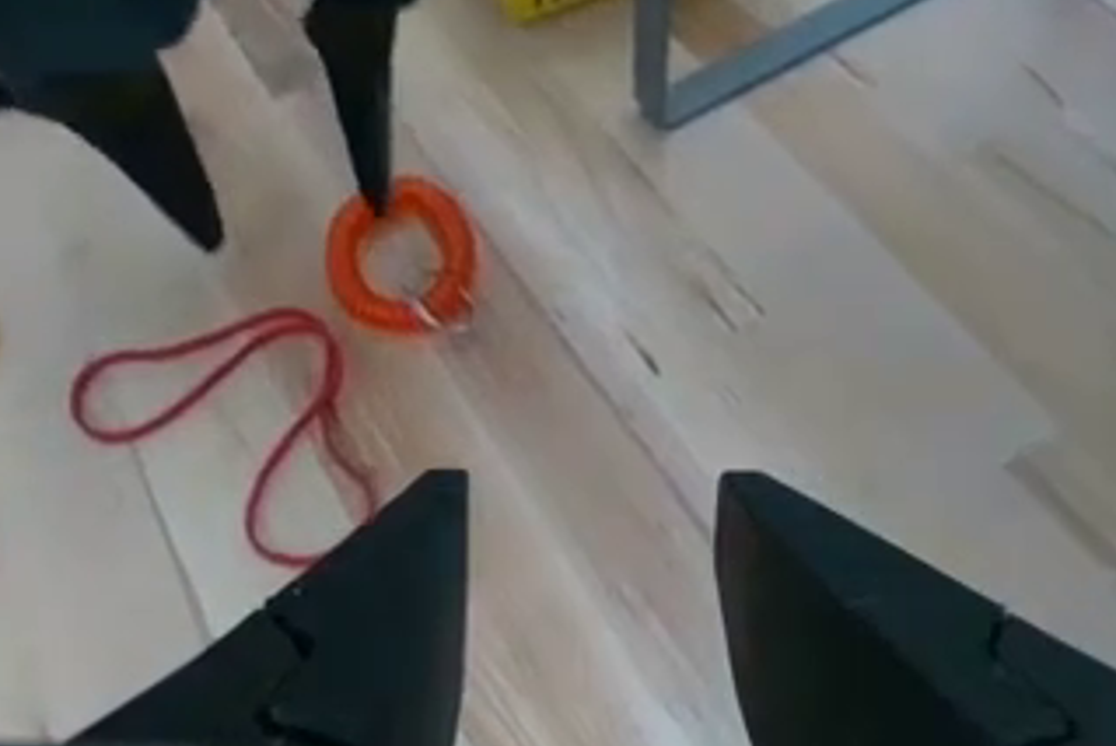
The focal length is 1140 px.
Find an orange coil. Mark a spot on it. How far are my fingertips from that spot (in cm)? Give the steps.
Where the fingertips would meet: at (598, 512), depth ≈ 10.9 cm
Orange coil: at (428, 313), depth ≈ 33.4 cm
Ahead = object depth − fingertip depth = 33.4 − 10.9 = 22.5 cm
Right of the fingertips ≈ -2.8 cm
Down from the fingertips ≈ -2.0 cm
Distance = √(ahead² + right² + down²) = √(22.5² + (-2.8)² + (-2.0)²) = 22.8 cm
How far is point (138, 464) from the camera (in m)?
0.316
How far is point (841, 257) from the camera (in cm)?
33.8
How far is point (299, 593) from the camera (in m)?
0.076
